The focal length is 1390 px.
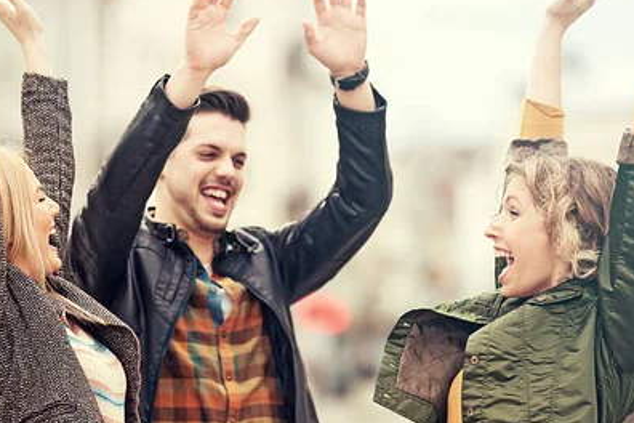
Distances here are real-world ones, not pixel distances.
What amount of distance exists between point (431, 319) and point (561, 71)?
79 centimetres

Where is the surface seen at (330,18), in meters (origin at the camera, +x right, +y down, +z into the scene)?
(0.04, -0.56, 4.02)

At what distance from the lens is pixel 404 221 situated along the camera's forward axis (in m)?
73.8

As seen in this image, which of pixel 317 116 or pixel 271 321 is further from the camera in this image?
pixel 317 116

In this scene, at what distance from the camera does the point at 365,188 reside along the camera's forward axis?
4114 millimetres

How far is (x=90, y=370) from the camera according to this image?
3283mm

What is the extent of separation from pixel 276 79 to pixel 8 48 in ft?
64.1

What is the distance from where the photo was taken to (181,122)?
12.1 feet

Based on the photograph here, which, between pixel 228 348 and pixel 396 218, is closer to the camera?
pixel 228 348

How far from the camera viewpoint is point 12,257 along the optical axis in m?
3.26

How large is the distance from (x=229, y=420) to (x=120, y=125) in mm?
23030

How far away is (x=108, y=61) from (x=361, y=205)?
23.3 m

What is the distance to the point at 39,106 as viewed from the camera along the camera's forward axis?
12.3ft

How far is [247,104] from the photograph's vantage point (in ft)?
13.6

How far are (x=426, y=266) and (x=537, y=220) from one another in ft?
243

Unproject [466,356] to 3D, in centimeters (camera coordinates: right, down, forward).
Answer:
(37, 36, 347)

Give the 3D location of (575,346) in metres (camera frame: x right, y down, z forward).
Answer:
(0.64, 0.33, 3.44)

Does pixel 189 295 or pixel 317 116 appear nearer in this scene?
pixel 189 295

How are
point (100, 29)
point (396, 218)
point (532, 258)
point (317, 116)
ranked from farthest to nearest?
point (396, 218)
point (317, 116)
point (100, 29)
point (532, 258)

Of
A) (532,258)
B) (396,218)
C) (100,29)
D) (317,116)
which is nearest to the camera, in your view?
(532,258)

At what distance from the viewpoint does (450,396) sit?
3.57 meters

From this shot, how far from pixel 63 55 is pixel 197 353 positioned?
2208 cm

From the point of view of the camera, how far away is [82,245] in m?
3.75
